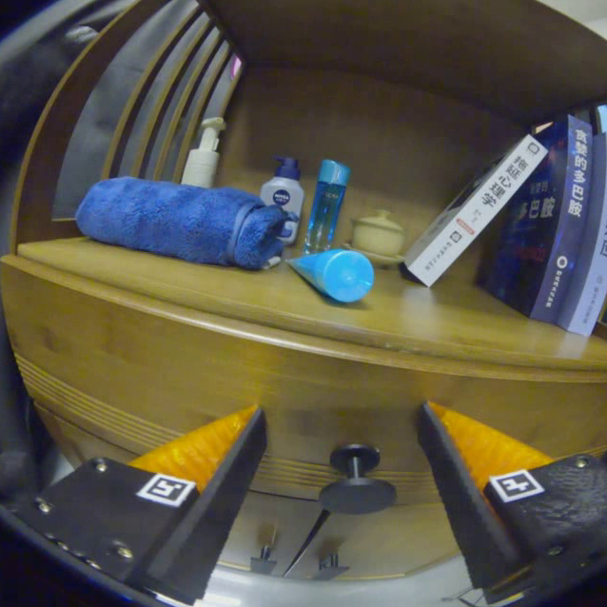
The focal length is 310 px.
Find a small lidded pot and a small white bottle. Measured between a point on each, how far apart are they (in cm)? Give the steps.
Small lidded pot: at (378, 232), depth ~ 36.4 cm
Small white bottle: at (283, 194), depth ~ 38.3 cm
Gap across the image ~ 13.7 cm
Depth gap = 38.3 - 36.4 = 1.9 cm
Straight-line distance = sqrt(gap across the image**2 + depth gap**2) = sqrt(13.7**2 + 1.9**2) = 13.8 cm
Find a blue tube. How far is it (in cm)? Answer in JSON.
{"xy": [333, 272], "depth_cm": 17.3}
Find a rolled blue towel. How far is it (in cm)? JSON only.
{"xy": [181, 220], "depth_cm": 18.7}
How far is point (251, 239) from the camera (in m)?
0.20
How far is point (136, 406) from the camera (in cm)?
14.2
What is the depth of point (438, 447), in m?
0.11
